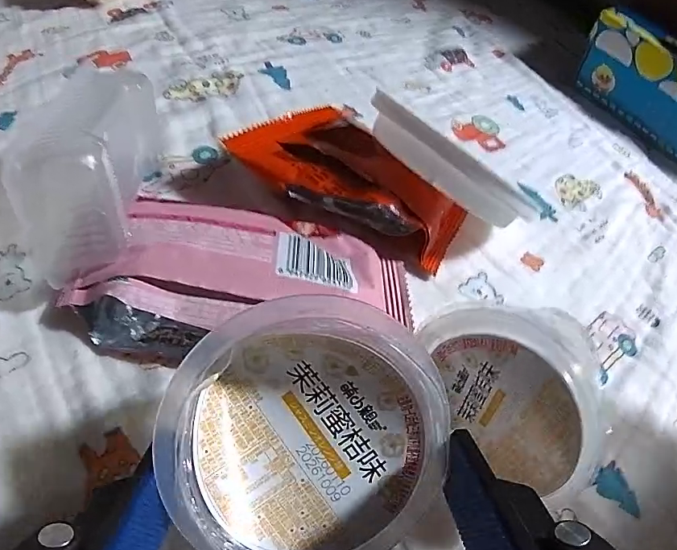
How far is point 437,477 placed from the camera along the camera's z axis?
10.8cm

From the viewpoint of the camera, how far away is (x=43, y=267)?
0.498ft

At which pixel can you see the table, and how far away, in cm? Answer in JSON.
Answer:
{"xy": [660, 356], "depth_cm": 21.4}

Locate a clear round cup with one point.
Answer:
(302, 450)

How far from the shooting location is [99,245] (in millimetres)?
155

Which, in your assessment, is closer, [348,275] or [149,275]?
[149,275]

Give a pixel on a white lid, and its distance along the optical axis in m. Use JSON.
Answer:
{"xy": [439, 151], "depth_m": 0.183}

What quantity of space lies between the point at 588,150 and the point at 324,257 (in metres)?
0.253

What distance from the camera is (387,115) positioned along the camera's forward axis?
19.6cm

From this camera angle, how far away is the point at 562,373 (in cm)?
11.9

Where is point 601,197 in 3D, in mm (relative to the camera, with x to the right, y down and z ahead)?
(173, -53, 291)

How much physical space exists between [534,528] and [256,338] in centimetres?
7.0

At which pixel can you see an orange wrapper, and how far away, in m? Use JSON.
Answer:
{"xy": [352, 175], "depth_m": 0.202}

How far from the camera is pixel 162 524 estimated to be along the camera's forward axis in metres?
0.095

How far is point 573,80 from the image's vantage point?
41.1 cm

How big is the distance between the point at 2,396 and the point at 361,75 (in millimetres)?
279

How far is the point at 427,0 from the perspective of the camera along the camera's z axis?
1.488 feet

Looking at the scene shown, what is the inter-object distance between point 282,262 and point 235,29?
9.27 inches

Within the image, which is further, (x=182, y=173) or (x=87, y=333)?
(x=182, y=173)

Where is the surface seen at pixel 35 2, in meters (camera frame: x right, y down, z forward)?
(-0.252, -0.240, 0.318)

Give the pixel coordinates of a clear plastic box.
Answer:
(77, 167)

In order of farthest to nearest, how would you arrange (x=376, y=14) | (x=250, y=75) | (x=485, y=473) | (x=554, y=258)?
(x=376, y=14)
(x=250, y=75)
(x=554, y=258)
(x=485, y=473)

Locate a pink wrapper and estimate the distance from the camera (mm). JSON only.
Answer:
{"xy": [229, 267], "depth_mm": 168}
